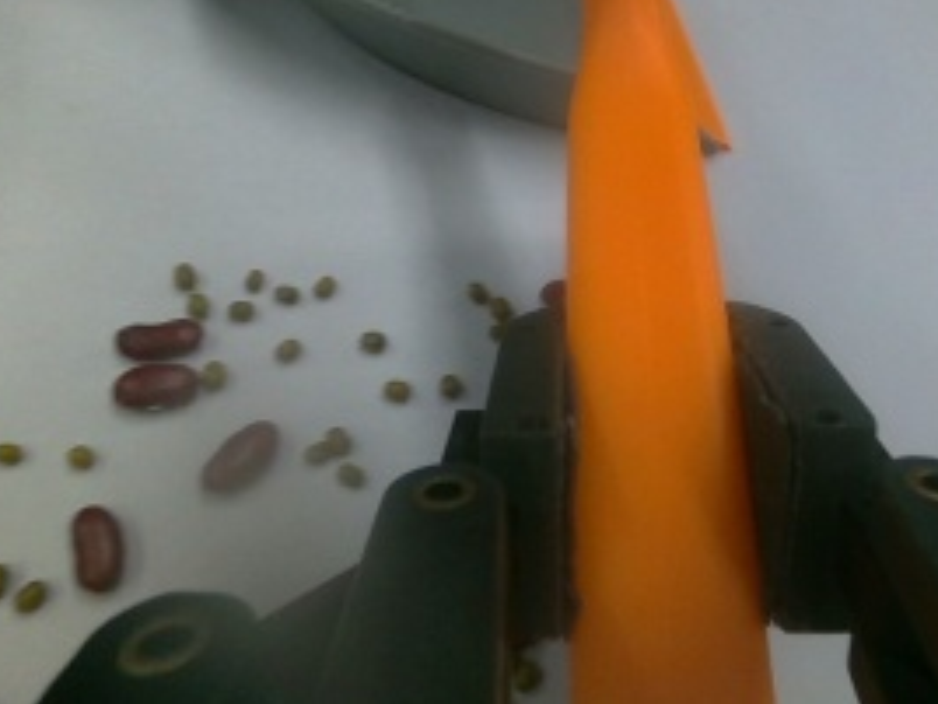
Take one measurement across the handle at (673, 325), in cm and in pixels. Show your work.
Real size ~ 2.0 cm
Endpoints: (569, 333), (730, 322)
Apparent size = sqrt((730 - 569)**2 + (333 - 322)**2) = 161 px
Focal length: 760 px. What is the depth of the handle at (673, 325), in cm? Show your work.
Distance = focal length * real size / apparent size = 760 * 2.0 / 161 = 9.4 cm
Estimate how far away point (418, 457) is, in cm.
15.2
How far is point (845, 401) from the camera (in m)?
0.078
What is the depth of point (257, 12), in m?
0.221
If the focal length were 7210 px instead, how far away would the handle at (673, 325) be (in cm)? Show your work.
Distance = focal length * real size / apparent size = 7210 * 2.0 / 161 = 89.6 cm
